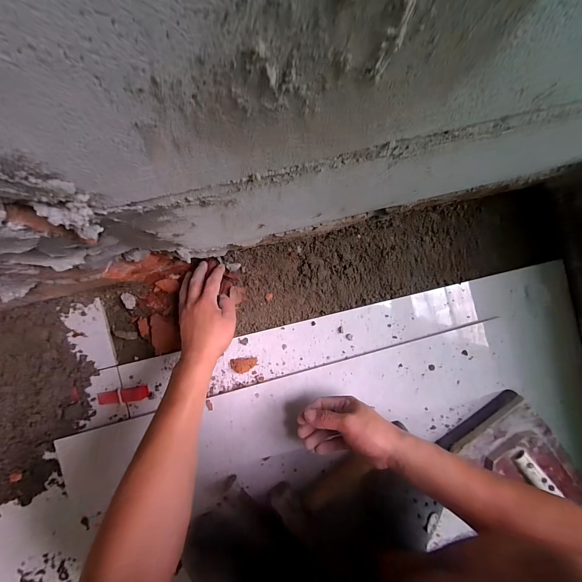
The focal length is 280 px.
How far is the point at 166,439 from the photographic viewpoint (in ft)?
1.07

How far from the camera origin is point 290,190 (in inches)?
9.16

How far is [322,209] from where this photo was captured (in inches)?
13.09

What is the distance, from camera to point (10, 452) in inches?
18.40

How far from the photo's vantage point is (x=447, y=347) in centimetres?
48.3

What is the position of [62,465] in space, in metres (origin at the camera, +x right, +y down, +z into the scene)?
(-0.397, 0.303, 0.480)

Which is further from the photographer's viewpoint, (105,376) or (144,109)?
(105,376)

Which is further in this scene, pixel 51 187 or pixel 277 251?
pixel 277 251

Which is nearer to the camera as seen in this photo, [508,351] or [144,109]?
[144,109]

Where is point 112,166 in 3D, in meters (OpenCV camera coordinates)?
(-0.088, -0.062, 0.137)

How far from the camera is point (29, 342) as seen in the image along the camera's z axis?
0.46m

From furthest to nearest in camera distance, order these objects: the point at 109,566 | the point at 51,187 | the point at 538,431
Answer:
1. the point at 538,431
2. the point at 109,566
3. the point at 51,187

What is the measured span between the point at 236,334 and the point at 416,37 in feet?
1.46

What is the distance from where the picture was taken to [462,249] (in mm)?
496

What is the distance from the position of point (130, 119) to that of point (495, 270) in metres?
0.59

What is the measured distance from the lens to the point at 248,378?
1.611ft

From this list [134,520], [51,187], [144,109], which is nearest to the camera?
[144,109]

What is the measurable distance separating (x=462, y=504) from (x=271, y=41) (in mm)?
454

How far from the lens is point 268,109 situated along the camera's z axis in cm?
12.2

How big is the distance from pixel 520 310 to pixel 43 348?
0.82 metres

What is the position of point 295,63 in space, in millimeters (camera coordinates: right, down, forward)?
(2, -82, 101)

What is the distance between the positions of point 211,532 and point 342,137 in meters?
0.60

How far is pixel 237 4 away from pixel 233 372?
1.572 ft
